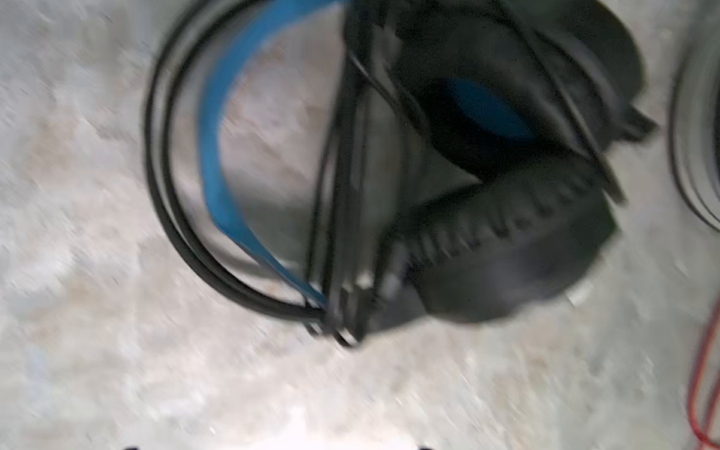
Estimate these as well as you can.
Prompt: Which of point (248, 151) and point (671, 239) is at the front, depth-wise?
Response: point (248, 151)

Prompt: Measure how much further back point (712, 333) is relative to point (510, 52).
Response: 17.5 cm

Prompt: Which is nearest the camera out of point (547, 426) and point (77, 96)?
Response: point (77, 96)

Prompt: Point (67, 16) closer than 8 cm to the lens? Answer yes or no.
Response: no

Prompt: Between point (510, 52) and point (248, 151), what's the distance?
Response: 13.3 cm

Prompt: What is the true 3D distance from point (712, 333) to point (67, 16)?
Response: 47.2 cm

